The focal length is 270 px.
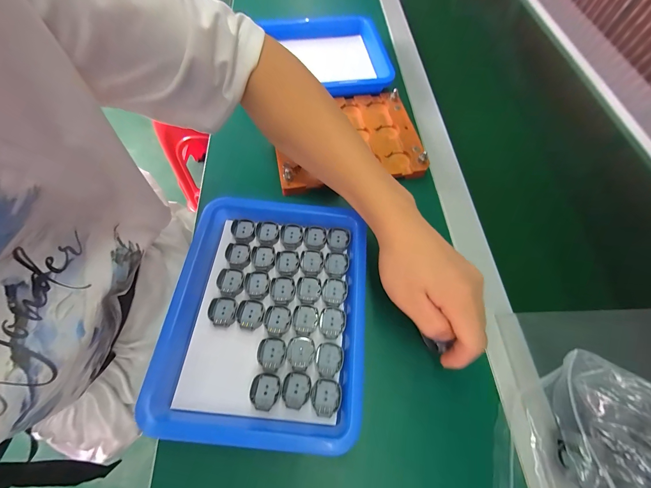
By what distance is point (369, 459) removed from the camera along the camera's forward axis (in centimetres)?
27.6

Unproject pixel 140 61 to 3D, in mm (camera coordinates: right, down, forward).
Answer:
(-132, -130, 195)

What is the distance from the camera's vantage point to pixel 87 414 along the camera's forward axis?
0.30 metres

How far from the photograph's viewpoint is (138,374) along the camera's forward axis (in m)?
0.32

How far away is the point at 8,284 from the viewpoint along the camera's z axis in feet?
0.68

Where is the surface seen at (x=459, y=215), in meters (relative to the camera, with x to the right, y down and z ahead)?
(0.160, -0.034, 0.327)

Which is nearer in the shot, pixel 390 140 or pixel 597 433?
pixel 597 433

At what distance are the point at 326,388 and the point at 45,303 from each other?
0.24 m

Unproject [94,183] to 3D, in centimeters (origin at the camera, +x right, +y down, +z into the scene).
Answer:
(-20.0, -5.3, 23.6)

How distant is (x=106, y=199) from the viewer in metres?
0.26

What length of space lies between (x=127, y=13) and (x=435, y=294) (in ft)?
0.93

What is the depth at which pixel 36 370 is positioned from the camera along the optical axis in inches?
8.08

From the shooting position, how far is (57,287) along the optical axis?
9.20 inches

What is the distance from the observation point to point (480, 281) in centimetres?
20.8

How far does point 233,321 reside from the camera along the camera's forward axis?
0.26 meters

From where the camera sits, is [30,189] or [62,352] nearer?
[30,189]

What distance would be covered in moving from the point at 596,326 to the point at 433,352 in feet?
0.52

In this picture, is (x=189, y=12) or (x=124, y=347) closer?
(x=189, y=12)

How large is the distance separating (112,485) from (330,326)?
918mm

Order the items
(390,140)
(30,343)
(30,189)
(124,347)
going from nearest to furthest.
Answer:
(30,189) → (30,343) → (124,347) → (390,140)

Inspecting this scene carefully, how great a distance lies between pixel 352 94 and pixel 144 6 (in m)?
0.28

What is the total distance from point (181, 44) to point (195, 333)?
0.23 metres

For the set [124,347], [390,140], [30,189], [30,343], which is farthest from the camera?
[390,140]
